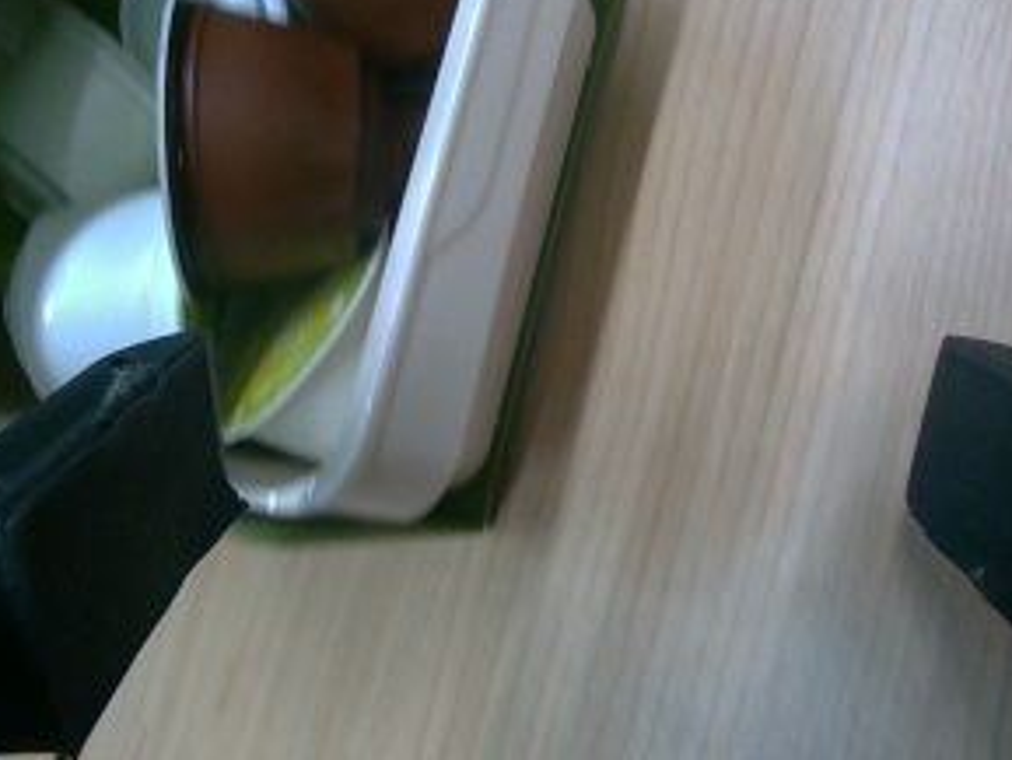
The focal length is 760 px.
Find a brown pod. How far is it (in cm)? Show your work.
Position in the image: (288, 169)
Endpoints: (279, 27), (293, 272)
Size in pixels = √((293 - 279)² + (272 - 27)²) = 245 px
Physical size ≈ 4.0 cm
Depth = focal length · physical size / size in pixels = 760 · 4.0 / 245 = 12.4 cm
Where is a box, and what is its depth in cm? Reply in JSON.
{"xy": [498, 141], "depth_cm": 12.9}
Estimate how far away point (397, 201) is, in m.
0.135
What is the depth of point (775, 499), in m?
0.128
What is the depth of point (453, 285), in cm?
12.7
